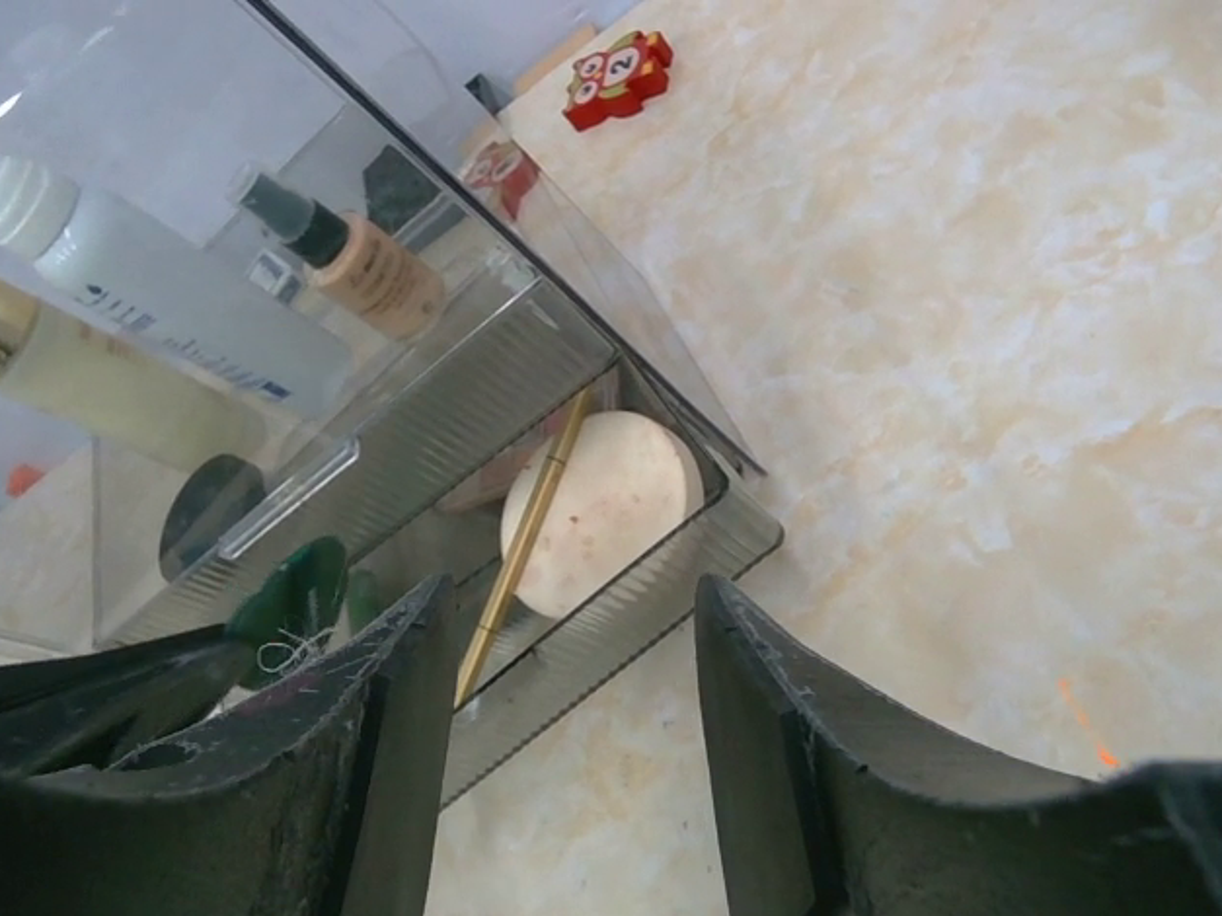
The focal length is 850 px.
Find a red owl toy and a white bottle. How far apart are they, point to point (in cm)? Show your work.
Red owl toy: at (618, 82), depth ≈ 53.3 cm
White bottle: at (96, 244), depth ≈ 31.0 cm
Gap across the image ≈ 25.7 cm
Depth gap = 53.3 − 31.0 = 22.3 cm
Straight-line distance = √(gap across the image² + depth gap²) = √(25.7² + 22.3²) = 34.0 cm
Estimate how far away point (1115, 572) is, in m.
0.29
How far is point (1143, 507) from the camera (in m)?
0.29
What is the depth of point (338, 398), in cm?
39.4
